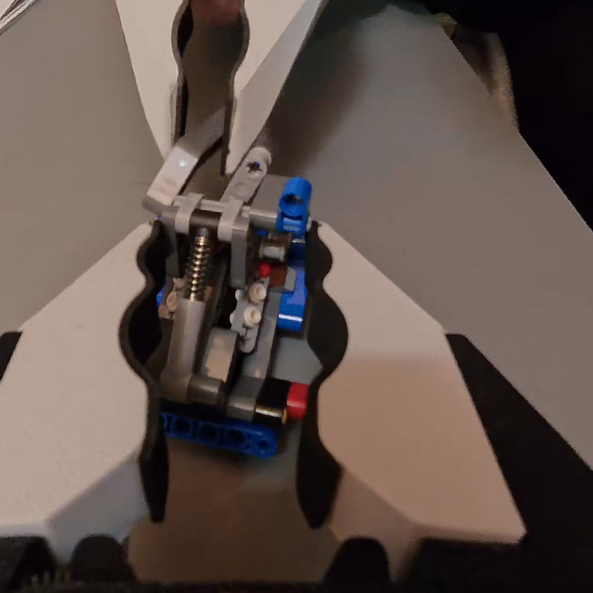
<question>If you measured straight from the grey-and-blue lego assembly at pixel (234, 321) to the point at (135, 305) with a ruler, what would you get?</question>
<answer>2.0 inches</answer>
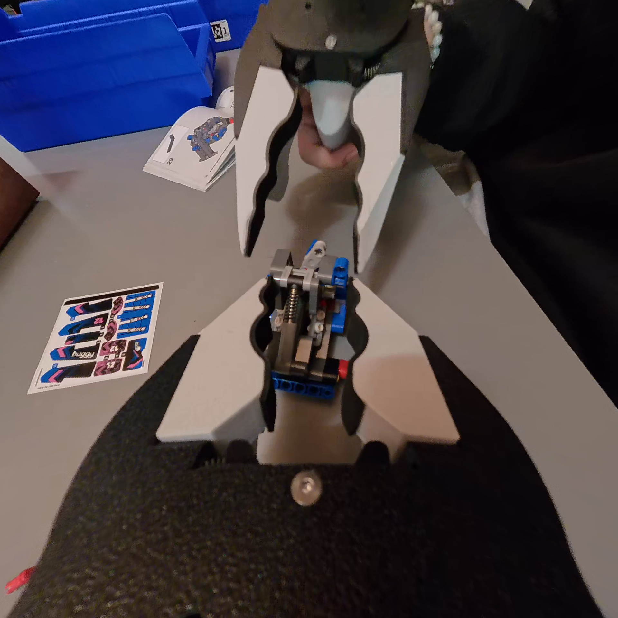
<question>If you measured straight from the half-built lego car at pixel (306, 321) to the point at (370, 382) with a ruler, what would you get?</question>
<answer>3.1 inches</answer>
